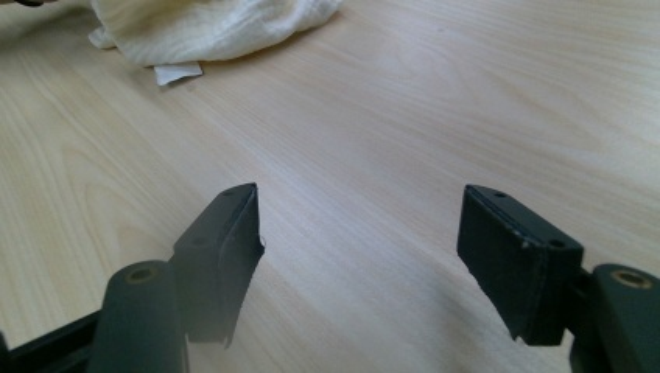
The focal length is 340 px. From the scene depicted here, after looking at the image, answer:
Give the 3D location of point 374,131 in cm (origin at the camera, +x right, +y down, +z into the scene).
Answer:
(2.3, -2.8, 17.2)

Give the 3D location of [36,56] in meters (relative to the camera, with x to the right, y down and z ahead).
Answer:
(-0.240, -0.106, 0.276)

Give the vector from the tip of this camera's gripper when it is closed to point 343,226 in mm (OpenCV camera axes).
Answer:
(-3, 11, 33)

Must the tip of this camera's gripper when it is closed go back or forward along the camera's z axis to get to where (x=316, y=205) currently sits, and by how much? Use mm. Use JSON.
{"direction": "forward", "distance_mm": 40}

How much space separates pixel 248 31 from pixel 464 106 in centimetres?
14.0

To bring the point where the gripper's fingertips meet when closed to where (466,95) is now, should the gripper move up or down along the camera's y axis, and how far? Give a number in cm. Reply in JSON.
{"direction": "up", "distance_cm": 5.4}

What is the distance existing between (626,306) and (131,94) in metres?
0.26

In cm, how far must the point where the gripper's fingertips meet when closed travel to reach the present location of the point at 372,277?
3.5

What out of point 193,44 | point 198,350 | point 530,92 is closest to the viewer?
point 198,350

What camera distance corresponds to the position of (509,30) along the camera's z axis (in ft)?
0.65

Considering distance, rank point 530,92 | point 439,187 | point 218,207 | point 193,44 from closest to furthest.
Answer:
point 218,207
point 439,187
point 530,92
point 193,44

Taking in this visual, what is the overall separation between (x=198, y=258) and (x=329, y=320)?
0.07 m

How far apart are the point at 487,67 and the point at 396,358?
6.15 inches

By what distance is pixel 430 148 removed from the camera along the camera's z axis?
160 millimetres

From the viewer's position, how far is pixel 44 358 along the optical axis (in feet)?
0.18

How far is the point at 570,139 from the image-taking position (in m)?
0.15

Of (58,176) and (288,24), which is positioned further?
(288,24)

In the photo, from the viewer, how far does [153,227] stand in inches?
6.30

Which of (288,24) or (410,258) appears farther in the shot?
(288,24)

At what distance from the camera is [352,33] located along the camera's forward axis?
223 millimetres

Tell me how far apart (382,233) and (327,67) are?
11.6cm

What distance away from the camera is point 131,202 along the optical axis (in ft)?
0.56

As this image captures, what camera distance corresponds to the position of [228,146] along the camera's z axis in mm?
182

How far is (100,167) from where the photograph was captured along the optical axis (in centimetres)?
19.0

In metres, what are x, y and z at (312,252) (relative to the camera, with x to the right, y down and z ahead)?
(-0.007, 0.028, 0.140)

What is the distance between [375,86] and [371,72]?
0.042 ft

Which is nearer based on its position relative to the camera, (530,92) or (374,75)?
(530,92)
